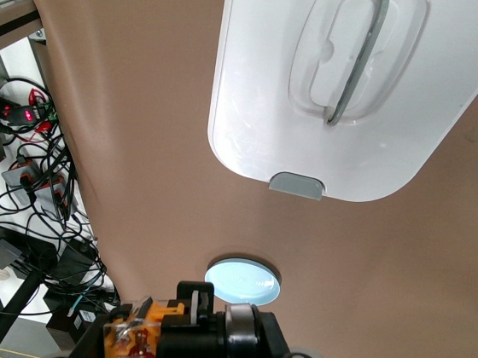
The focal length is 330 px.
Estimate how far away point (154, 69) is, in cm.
49.6
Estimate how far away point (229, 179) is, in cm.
61.2
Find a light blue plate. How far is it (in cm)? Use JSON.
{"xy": [241, 280], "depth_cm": 81.0}
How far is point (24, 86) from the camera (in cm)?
58.2
